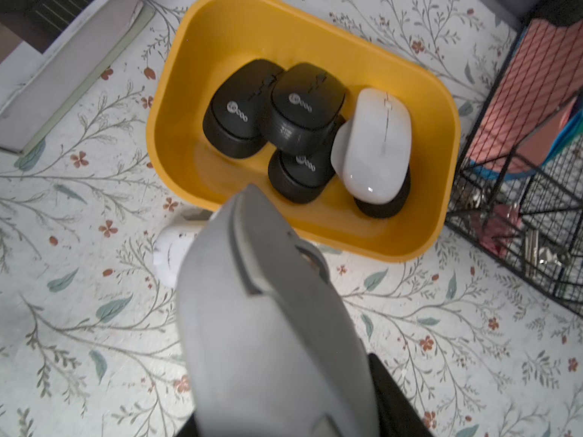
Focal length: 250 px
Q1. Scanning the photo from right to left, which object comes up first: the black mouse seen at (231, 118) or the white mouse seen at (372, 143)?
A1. the white mouse

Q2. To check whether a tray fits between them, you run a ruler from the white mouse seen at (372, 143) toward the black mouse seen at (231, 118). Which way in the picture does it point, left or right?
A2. left

